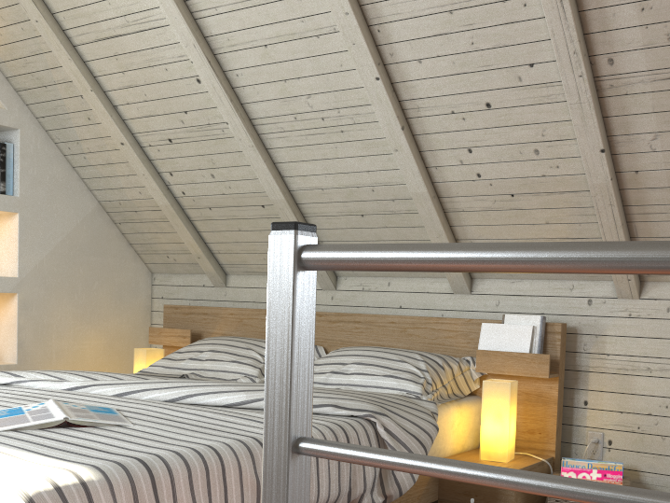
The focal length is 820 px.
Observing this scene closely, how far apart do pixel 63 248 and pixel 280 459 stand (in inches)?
120

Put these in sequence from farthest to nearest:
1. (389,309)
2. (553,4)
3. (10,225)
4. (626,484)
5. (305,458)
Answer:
1. (10,225)
2. (389,309)
3. (626,484)
4. (553,4)
5. (305,458)

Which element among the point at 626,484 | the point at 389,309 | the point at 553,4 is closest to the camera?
the point at 553,4

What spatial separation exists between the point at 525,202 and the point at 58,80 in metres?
1.82

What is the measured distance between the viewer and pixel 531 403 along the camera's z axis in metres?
2.65

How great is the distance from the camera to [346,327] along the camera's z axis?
312cm

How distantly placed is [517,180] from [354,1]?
0.71m

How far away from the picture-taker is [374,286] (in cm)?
318

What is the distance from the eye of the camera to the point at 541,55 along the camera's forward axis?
87.0 inches

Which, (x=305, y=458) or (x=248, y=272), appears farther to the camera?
(x=248, y=272)

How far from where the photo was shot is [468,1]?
2207mm

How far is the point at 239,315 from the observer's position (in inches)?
136

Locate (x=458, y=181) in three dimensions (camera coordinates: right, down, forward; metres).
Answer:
(0.39, -0.22, 2.65)

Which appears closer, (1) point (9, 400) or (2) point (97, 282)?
(1) point (9, 400)

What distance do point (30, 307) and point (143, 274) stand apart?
610 millimetres

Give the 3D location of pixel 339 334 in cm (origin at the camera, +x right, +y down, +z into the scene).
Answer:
(2, 32, 314)

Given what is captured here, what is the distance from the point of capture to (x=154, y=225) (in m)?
3.63

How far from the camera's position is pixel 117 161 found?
3425 mm

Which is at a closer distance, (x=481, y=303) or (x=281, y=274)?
(x=281, y=274)

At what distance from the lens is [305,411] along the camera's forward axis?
74cm

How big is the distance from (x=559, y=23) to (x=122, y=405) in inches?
57.1

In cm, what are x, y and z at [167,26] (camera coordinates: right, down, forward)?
(-54, -72, 278)

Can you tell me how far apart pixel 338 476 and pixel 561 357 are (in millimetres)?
1004
